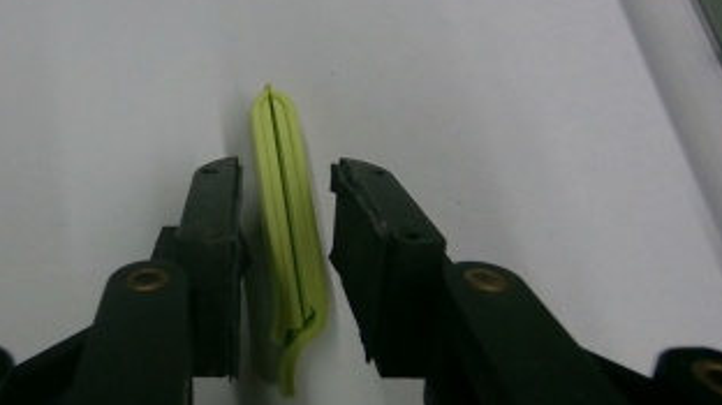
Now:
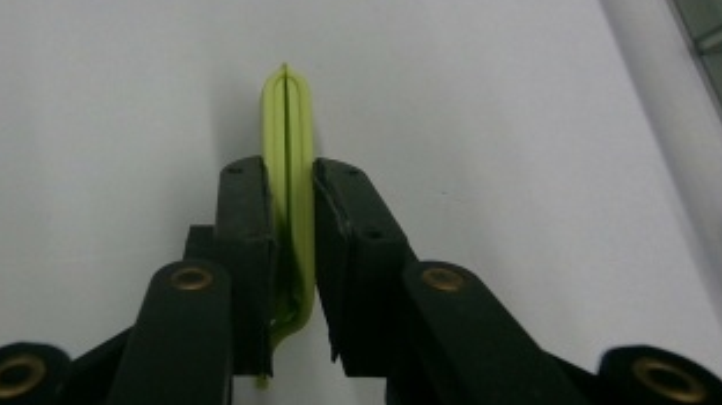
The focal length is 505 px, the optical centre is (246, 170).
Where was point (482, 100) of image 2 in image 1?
[499, 108]
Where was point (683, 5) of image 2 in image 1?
[710, 9]
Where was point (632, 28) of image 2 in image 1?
[656, 33]
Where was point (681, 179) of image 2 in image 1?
[709, 189]
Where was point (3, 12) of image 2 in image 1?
[17, 22]
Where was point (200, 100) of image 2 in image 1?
[211, 108]
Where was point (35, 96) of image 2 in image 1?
[48, 104]
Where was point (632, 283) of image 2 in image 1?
[658, 297]
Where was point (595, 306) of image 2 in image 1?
[618, 320]
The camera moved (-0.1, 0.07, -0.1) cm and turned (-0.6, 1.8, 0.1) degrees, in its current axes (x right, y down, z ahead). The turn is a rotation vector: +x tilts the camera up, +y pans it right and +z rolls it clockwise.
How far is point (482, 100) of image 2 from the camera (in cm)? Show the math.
Same point in image 1: (499, 108)
Lens distortion: small
Corrected for the turn = (499, 108) rotated by (0.6, -1.8, -0.1) degrees = (480, 103)
Disparity in y = 103 - 100 = 3 px, too small to triangulate
Depth by eye ≈ 13.4 cm
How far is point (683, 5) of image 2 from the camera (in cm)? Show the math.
Same point in image 1: (710, 9)
Lens distortion: small
Corrected for the turn = (710, 9) rotated by (0.6, -1.8, -0.1) degrees = (683, 7)
Disparity in y = 7 - 5 = 2 px, too small to triangulate
Depth by eye ≈ 14.2 cm
